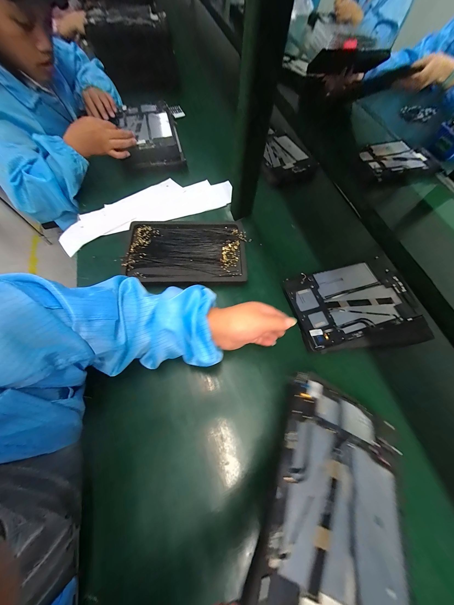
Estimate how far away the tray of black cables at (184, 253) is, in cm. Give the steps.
Edges: (126, 254), (245, 254)
Real span ≈ 25.8 cm
Apparent span = 245 − 126 = 119 px
Focal length ≈ 200 px
Distance from the camera = focal length × real span / apparent span = 200 × 25.8 / 119 = 43.4 cm
